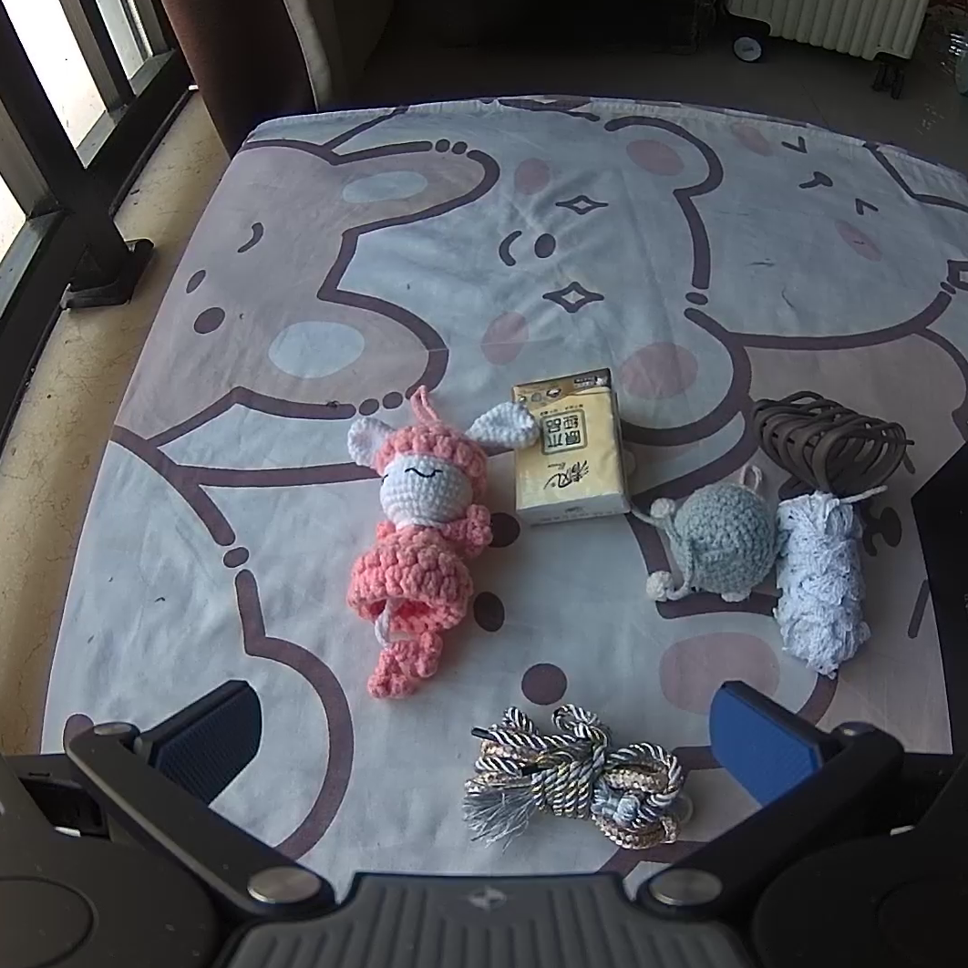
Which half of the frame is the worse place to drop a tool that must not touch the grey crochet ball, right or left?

Right.

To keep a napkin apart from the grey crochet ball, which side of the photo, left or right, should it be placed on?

Left.

